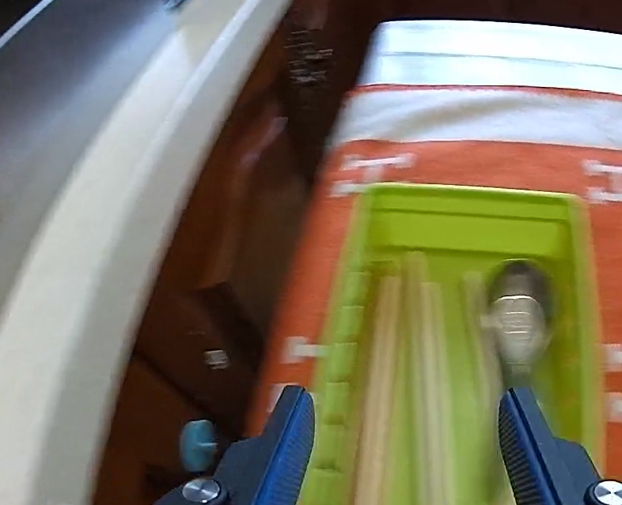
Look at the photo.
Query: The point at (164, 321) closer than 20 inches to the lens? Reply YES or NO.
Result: YES
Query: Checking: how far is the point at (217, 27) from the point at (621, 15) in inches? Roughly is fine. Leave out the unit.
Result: 32
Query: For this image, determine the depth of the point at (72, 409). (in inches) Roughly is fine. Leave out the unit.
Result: 7
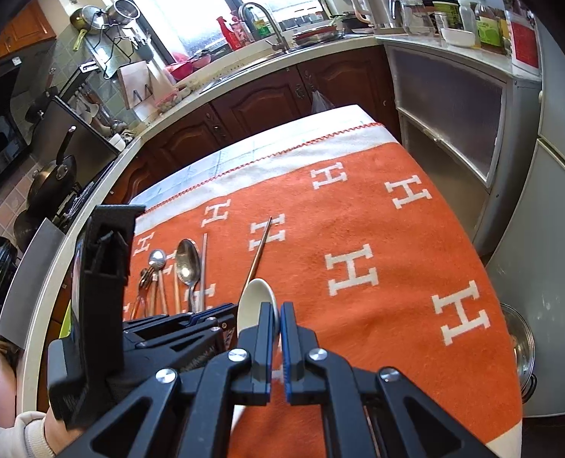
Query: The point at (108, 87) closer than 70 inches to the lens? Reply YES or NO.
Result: YES
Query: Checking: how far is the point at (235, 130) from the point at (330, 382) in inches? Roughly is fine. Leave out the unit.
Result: 38
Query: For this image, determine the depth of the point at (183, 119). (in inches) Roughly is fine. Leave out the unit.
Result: 32
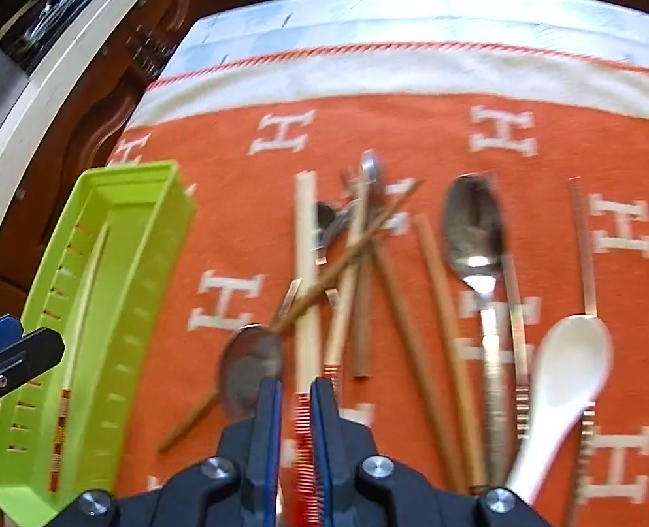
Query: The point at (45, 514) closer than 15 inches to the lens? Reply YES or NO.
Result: YES
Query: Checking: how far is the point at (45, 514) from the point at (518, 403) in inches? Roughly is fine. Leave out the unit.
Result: 14
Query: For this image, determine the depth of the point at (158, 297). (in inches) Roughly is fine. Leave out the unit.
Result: 11
